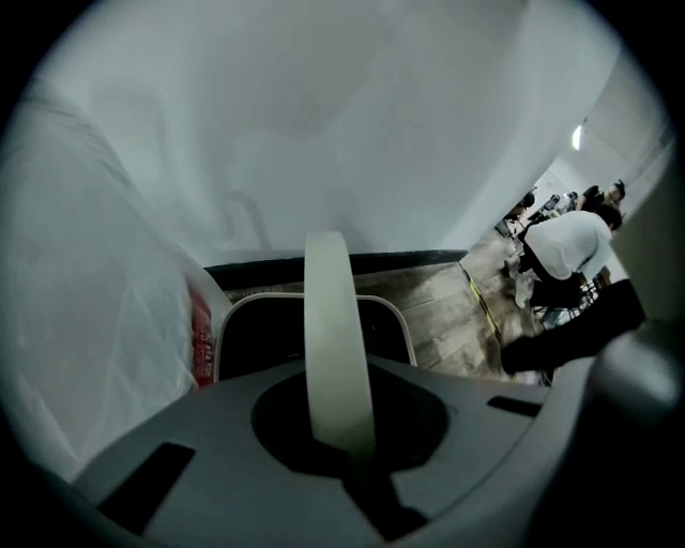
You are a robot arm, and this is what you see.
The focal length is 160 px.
Operator: camera-to-point at (481, 211) minus camera-to-point at (374, 213) (inches)? Roughly is fine.
Robot: 4 in
Operator: Estimate the camera's range to the point at (318, 131). Give it in inches. Roughly is fine.
Robot: 6 in
Operator: Depth of the point at (258, 134) from the viewer (inches)? Roughly is fine.
Robot: 5 in
Operator: What's farther from the viewpoint: the point at (390, 143) or the point at (377, 222)?
Robot: the point at (377, 222)
Operator: Calculate the distance from the point at (258, 134) to the point at (481, 211). Give it in inches. Roughly is fine.
Robot: 23 in
Operator: what depth is the point at (451, 165) at
Give it in inches. Roughly is fine.
Robot: 9 in
Operator: How far do you reckon the point at (377, 222) is from the point at (374, 213) (inches)? Roughly is fine.
Robot: 1 in
